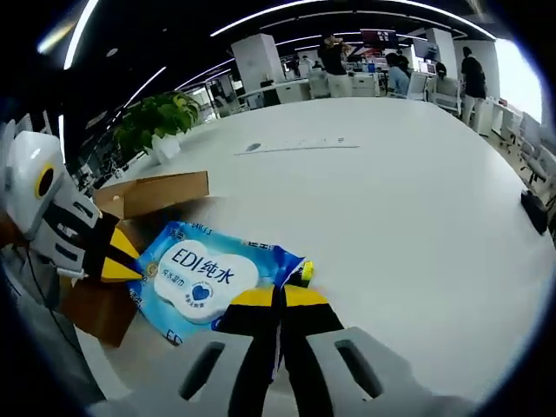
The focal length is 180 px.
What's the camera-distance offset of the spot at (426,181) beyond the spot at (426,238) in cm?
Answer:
The spot at (426,181) is farther by 6 cm.
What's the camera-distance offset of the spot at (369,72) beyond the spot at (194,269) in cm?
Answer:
The spot at (369,72) is farther by 321 cm.
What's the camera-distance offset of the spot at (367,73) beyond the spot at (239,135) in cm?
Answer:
The spot at (367,73) is farther by 281 cm.
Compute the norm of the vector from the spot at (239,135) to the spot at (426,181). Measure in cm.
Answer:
approx 54 cm
